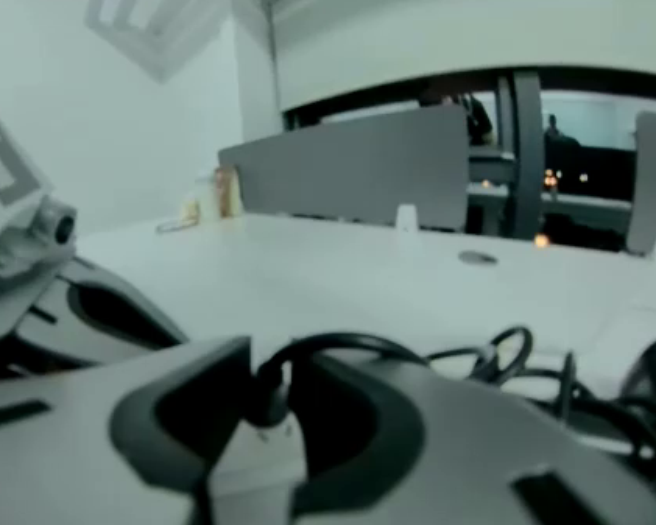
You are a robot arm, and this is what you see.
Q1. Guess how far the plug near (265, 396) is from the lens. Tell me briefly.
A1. I'd say 11.5 cm.

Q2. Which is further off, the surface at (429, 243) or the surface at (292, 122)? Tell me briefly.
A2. The surface at (292, 122) sits farther back.

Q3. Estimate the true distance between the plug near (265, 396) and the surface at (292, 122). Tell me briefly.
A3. roughly 107.2 cm

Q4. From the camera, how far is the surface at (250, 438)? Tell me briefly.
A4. It's about 12.0 cm away.

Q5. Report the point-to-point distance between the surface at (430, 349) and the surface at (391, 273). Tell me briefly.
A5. That's roughly 15.3 cm.

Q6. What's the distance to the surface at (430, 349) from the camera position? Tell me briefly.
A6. Looks like 21.0 cm.

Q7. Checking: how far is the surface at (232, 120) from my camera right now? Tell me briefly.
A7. The surface at (232, 120) sits about 77.5 cm away.

